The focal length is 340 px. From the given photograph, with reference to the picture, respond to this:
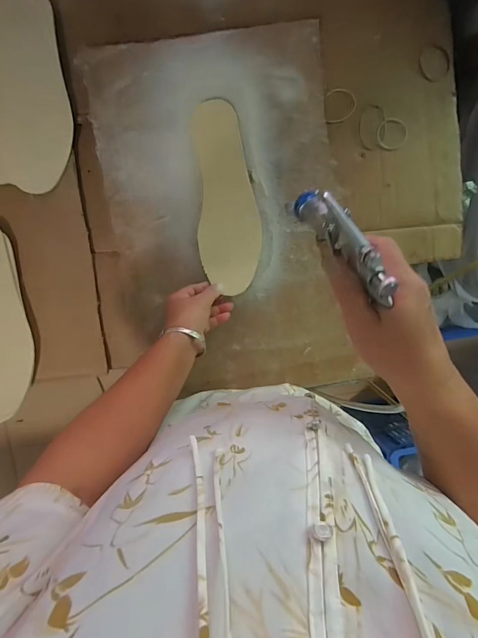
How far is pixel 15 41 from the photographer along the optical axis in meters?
0.485

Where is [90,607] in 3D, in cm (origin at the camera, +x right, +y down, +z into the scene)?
(-7.0, 13.6, 16.2)

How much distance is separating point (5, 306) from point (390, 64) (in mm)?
706

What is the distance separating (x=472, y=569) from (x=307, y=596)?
0.095m

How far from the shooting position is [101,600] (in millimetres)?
164

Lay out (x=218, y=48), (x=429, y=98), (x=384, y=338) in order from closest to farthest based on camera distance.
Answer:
1. (x=384, y=338)
2. (x=218, y=48)
3. (x=429, y=98)

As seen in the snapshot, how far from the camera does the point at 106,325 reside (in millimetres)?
541

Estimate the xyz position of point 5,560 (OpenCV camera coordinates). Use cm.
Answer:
(-14.3, 14.7, 21.0)

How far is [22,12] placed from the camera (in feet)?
1.600

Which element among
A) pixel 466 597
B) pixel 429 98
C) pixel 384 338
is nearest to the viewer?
pixel 466 597

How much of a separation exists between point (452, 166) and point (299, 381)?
0.432 metres

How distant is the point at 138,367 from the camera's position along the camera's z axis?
15.35 inches

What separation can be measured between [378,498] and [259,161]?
47.2 cm

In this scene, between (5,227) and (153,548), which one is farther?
(5,227)

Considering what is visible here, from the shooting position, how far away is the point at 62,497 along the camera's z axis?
0.289 meters

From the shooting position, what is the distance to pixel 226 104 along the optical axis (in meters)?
0.508

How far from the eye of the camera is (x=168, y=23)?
20.11 inches

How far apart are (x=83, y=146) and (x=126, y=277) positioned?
0.203 m

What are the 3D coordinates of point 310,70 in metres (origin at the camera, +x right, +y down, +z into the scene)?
(0.106, -0.371, 0.513)

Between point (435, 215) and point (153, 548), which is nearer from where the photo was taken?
point (153, 548)

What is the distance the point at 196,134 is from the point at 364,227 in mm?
303

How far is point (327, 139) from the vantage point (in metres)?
0.525

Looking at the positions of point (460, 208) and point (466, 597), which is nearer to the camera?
point (466, 597)
